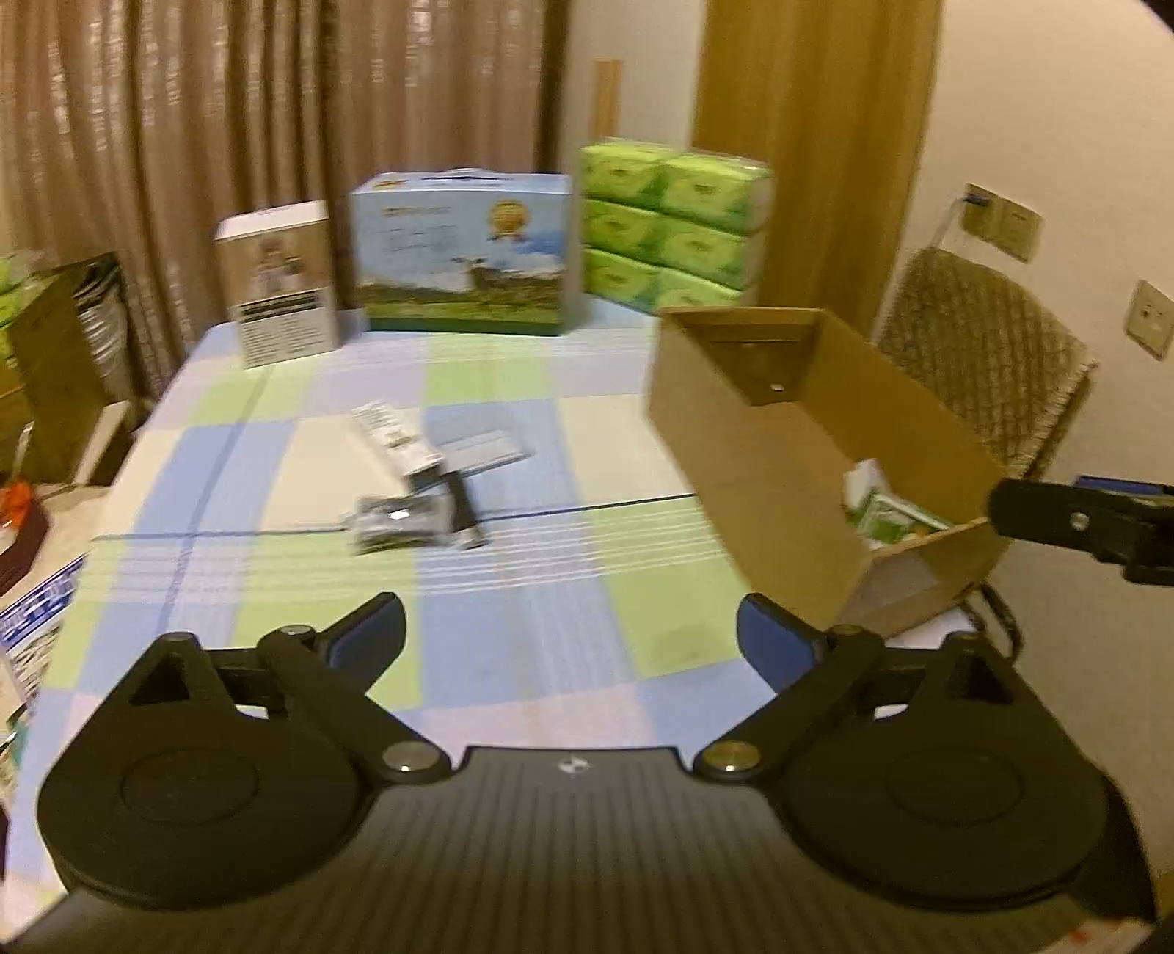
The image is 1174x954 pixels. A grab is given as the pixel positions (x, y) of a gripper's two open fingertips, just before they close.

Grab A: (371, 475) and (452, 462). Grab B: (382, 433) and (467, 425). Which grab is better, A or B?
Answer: A

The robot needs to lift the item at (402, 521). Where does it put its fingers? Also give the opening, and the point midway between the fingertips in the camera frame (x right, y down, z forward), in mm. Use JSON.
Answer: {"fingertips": [[373, 473], [449, 464]], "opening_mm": 73, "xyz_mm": [-150, 2, 496]}

